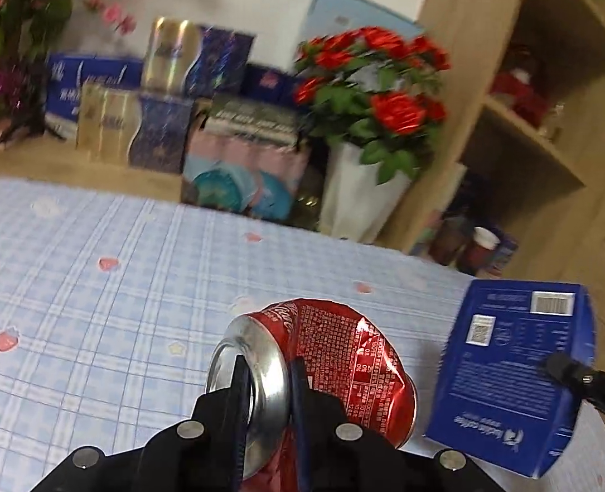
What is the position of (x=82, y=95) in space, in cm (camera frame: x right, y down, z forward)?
(-47.4, -34.9, 59.7)

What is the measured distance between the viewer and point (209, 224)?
1.698 ft

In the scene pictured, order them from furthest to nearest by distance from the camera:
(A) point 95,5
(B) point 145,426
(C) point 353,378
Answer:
1. (A) point 95,5
2. (B) point 145,426
3. (C) point 353,378

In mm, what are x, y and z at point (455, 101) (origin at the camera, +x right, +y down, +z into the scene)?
(293, -276, 564)

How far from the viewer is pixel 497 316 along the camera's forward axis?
0.262 metres

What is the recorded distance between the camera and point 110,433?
207 mm

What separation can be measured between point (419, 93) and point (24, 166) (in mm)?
810

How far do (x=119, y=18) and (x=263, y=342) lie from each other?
0.780m

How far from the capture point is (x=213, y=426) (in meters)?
0.073

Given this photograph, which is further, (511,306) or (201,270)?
(201,270)

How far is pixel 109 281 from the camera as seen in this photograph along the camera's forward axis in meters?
0.343

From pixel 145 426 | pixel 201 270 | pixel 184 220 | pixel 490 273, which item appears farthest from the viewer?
pixel 490 273

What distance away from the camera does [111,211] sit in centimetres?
45.7

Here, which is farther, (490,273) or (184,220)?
(490,273)

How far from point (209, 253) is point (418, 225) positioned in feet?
1.312

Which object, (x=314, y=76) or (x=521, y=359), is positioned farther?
(x=314, y=76)

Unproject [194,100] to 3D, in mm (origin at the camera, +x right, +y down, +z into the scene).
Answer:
(-213, -304, 637)

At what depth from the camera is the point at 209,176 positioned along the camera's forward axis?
1.800 ft

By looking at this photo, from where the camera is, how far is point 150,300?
1.126ft

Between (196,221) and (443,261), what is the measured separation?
1.880 feet

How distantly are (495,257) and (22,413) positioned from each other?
100.2 cm

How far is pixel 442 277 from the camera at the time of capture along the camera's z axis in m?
0.658

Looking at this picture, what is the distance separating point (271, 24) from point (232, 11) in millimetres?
101
